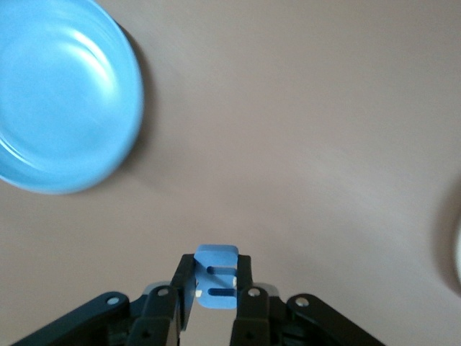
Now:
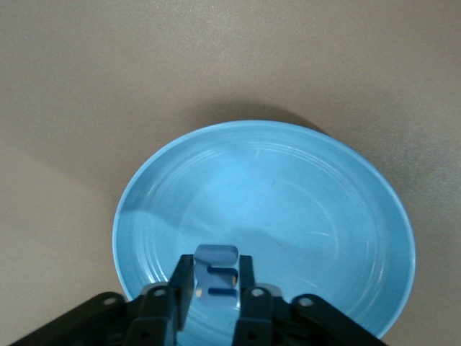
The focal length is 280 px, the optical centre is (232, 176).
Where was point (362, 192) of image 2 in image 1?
[113, 41]
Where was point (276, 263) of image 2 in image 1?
[71, 106]
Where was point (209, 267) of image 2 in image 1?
moved
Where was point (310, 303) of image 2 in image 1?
on the gripper
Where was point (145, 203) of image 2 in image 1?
out of view
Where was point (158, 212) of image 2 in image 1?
out of view
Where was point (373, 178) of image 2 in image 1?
[110, 24]
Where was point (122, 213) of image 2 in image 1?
out of view
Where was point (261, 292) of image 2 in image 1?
on the gripper
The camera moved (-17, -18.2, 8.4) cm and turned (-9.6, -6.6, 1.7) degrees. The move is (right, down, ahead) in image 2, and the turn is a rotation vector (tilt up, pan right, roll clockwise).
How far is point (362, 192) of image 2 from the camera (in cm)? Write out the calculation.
Same point in image 1: (113, 41)
Lens distortion: small
Corrected for the turn = (113, 41) rotated by (9.6, 6.6, -1.7) degrees = (135, -11)
Shift in x = 135 - 362 = -227 px
Pixels from centre = 135 - 232 = -97 px
Depth = (focal length · move right - pixels from centre · move ahead) / shift = (280 · (-17) - (-97) · 8.4) / (-227) = (-4760 - (-814.8)) / (-227) = -3945.2 / (-227) = 17.4 cm
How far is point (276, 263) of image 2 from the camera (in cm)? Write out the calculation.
Same point in image 1: (71, 106)
Lens distortion: small
Corrected for the turn = (71, 106) rotated by (9.6, 6.6, -1.7) degrees = (101, 64)
Shift in y = 64 - 263 = -199 px
Pixels from centre = 64 - 176 = -112 px
Depth = (focal length · move down - pixels from centre · move ahead) / shift = (280 · (-18.2) - (-112) · 8.4) / (-199) = (-5096 - (-940.8)) / (-199) = -4155.2 / (-199) = 20.9 cm
